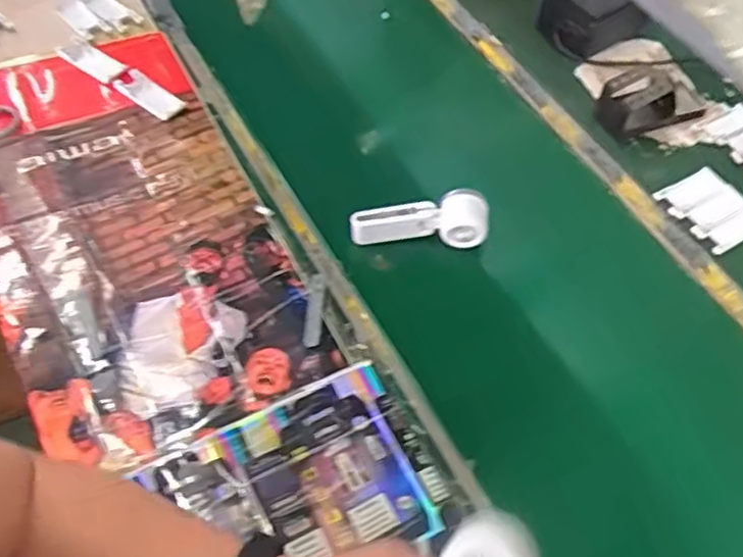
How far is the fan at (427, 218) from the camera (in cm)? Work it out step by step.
Opposite edges: (348, 219), (489, 218)
Real size: about 17.7 cm
Size in the image = sqrt((489 - 348)^2 + (219 - 218)^2) = 141 px
Focal length: about 700 px
Depth = focal length * real size / size in the image = 700 * 17.7 / 141 = 87.9 cm
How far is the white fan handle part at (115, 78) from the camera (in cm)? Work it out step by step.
Opposite edges: (68, 44), (178, 113)
Real size: about 18.1 cm
Size in the image = sqrt((178 - 68)^2 + (113 - 44)^2) = 130 px
Depth = focal length * real size / size in the image = 700 * 18.1 / 130 = 97.5 cm
